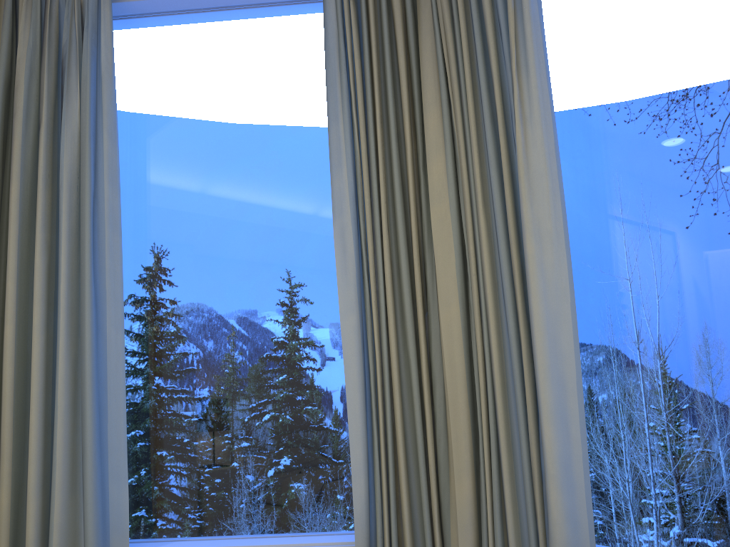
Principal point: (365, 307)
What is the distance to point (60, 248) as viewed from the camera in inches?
61.0

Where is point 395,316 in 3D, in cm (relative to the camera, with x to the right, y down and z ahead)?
(7, 2, 153)

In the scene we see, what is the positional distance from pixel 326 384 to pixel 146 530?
0.59 m

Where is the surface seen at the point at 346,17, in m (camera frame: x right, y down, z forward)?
(-0.05, -0.75, 1.62)

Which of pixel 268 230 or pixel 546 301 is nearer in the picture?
pixel 546 301

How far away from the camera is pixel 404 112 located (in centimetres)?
158

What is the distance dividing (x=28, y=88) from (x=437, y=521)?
1.49m

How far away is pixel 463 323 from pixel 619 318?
33 centimetres

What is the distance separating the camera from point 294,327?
1654 millimetres

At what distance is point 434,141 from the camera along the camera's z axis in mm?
1518

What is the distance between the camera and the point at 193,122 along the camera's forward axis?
1.75m

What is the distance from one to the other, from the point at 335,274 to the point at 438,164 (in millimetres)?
391

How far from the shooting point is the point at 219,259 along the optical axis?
1.69 meters

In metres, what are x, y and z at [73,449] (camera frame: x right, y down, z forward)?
(-0.70, 0.34, 1.51)

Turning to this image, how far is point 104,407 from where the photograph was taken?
1541 millimetres

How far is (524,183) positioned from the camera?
132 cm

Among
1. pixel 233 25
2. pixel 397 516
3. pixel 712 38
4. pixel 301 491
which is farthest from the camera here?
pixel 233 25

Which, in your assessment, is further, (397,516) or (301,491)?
(301,491)

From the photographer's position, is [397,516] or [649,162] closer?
[649,162]

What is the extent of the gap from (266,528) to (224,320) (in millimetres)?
542

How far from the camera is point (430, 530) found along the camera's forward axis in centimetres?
145

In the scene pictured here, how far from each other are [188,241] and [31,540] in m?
0.81

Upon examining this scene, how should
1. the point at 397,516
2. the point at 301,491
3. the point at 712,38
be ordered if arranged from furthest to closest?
the point at 301,491
the point at 397,516
the point at 712,38
